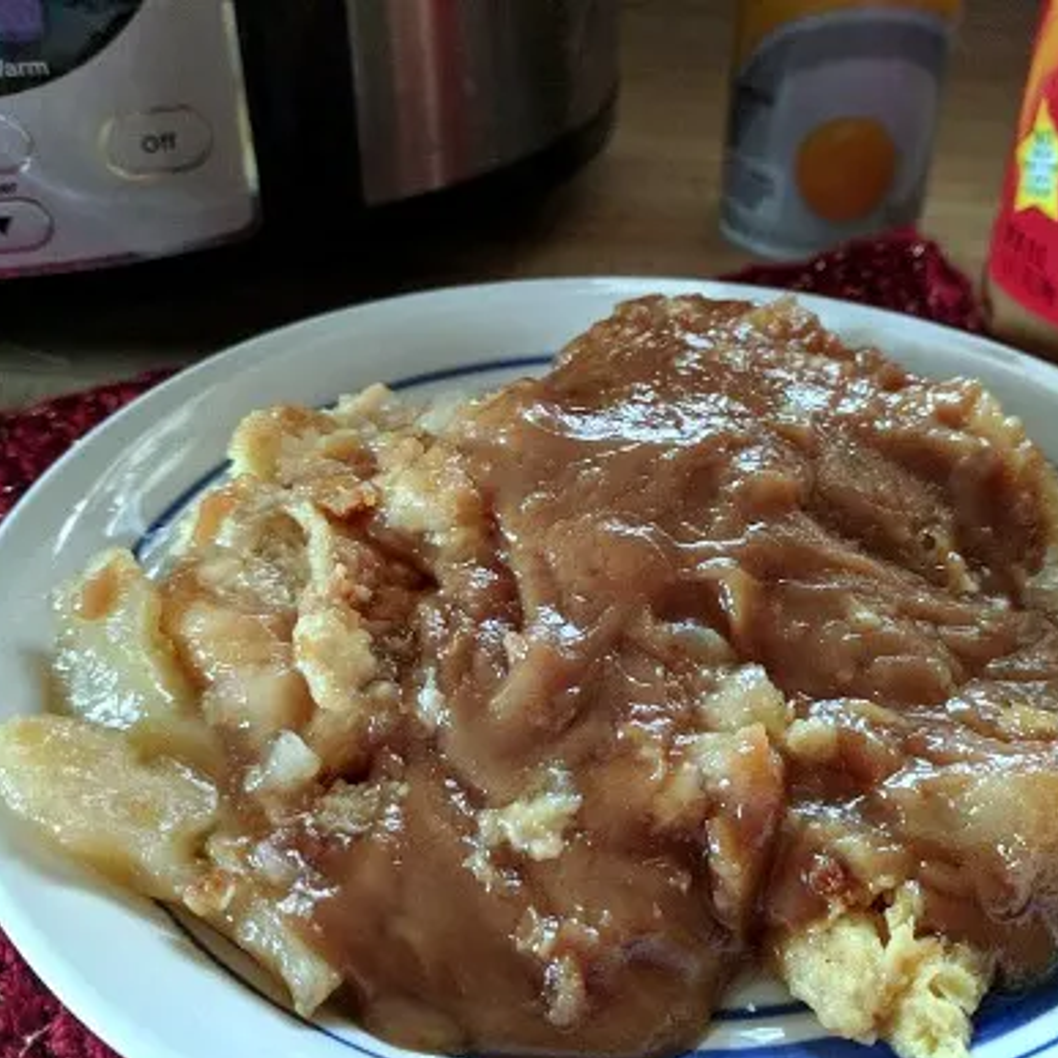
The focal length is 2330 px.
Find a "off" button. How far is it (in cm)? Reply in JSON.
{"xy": [157, 143], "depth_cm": 45.2}
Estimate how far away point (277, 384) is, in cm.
44.0
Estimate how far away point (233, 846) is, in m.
0.350
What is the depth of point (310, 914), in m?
0.342
